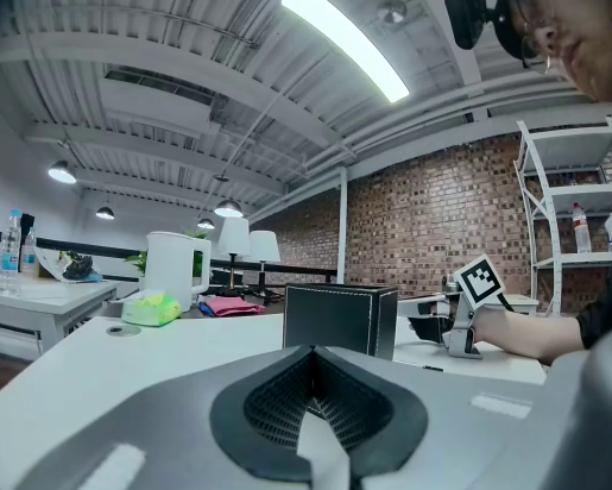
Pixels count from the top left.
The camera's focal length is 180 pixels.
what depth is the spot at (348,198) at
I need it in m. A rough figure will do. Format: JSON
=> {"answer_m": 2.74}
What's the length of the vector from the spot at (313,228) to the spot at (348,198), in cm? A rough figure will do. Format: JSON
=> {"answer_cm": 85}
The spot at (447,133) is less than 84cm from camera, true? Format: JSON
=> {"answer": false}
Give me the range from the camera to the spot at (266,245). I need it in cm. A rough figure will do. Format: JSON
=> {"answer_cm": 96}
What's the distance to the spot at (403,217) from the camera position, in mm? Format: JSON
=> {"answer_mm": 2068}
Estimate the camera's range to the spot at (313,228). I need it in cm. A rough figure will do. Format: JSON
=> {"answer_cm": 321}
